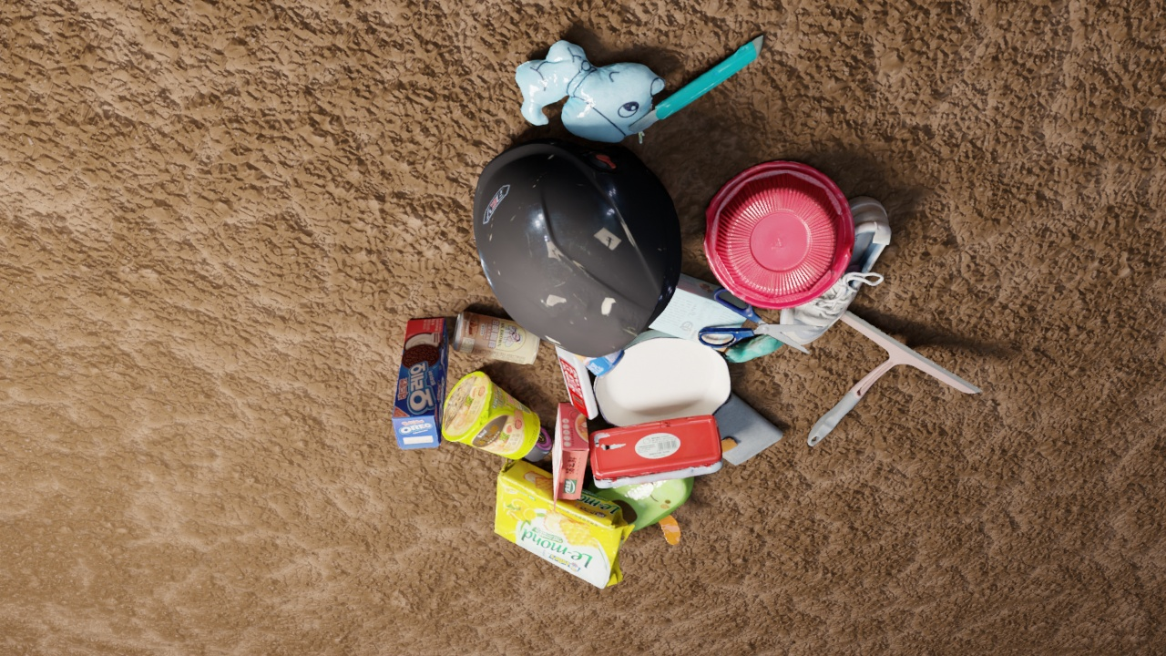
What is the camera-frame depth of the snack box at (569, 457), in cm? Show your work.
Edge pixels: (571, 404), (571, 500)
Real size across the line of sight ≈ 14.9 cm
Apparent size = 500 − 404 = 96 px
Focal length ≈ 840 px
Distance from the camera = focal length × real size ÷ apparent size = 840 × 14.9 ÷ 96 = 130.4 cm
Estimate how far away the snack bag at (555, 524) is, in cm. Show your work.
Edge pixels: (496, 490), (618, 552)
Real size across the line of sight ≈ 22.5 cm
Apparent size = √((618 − 496)² + (552 − 490)²) = 137 px
Distance from the camera = focal length × real size ÷ apparent size = 840 × 22.5 ÷ 137 = 138.0 cm
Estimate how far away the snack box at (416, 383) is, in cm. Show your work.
Edge pixels: (429, 317), (414, 448)
Real size across the line of sight ≈ 17.8 cm
Apparent size = √((429 − 414)² + (448 − 317)²) = 132 px
Distance from the camera = focal length × real size ÷ apparent size = 840 × 17.8 ÷ 132 = 113.3 cm
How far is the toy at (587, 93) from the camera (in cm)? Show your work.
Edge pixels: (516, 68), (650, 110)
Real size across the line of sight ≈ 16.4 cm
Apparent size = √((650 − 516)² + (110 − 68)²) = 140 px
Distance from the camera = focal length × real size ÷ apparent size = 840 × 16.4 ÷ 140 = 98.4 cm
